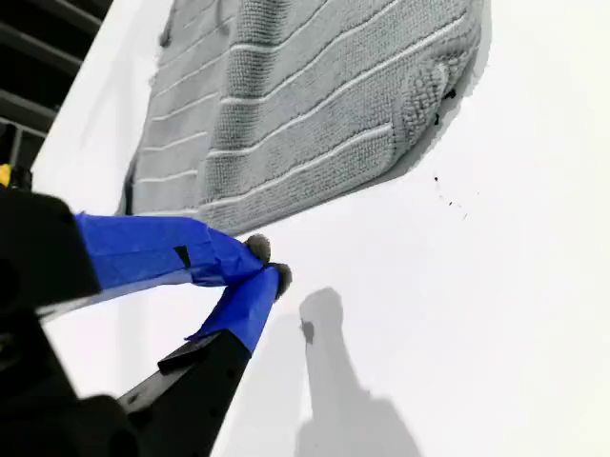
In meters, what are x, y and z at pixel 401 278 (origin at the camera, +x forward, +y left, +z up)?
(0.130, -0.028, -0.015)

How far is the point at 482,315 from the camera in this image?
0.363ft

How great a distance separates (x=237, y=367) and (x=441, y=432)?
56mm

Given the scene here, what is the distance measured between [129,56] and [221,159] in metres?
0.269

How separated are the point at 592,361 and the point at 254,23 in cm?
20.5

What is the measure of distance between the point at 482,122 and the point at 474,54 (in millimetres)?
22

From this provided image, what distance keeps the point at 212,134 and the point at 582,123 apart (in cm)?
16.8

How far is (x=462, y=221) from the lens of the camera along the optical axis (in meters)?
0.120

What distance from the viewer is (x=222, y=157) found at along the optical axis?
22.1cm

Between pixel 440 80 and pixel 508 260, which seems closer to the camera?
pixel 508 260

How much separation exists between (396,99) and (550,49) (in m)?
0.046

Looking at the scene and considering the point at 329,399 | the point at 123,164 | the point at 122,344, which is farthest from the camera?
the point at 123,164

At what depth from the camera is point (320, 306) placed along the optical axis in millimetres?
151

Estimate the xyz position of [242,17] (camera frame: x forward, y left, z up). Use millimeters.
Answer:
(222, 34, 108)

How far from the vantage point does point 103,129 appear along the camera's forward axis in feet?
1.414

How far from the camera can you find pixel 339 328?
0.142m

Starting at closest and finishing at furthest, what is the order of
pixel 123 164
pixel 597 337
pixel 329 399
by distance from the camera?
pixel 597 337 < pixel 329 399 < pixel 123 164

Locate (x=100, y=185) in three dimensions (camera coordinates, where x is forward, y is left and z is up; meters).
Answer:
(0.390, 0.188, 0.039)

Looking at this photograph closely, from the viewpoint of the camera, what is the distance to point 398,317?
127 millimetres

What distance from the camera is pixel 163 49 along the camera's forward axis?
340mm

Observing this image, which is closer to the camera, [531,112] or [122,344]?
[531,112]

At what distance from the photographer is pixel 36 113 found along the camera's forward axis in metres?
1.621
